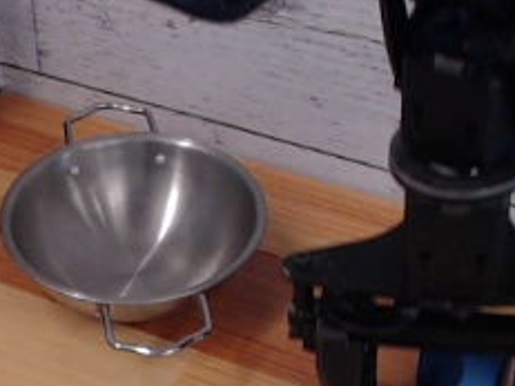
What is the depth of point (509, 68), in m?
0.344
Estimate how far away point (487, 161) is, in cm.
35.9
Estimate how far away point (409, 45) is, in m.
0.353
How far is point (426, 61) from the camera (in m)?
0.351
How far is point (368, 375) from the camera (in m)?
0.444
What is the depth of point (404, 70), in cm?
35.7
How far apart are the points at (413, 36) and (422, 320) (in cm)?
9.7
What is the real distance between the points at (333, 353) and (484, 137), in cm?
9.3
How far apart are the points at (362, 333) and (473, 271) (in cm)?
4.3
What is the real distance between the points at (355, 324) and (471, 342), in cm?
3.6
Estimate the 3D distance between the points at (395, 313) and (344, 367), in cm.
2.3
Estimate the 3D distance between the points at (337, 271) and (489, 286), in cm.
4.6
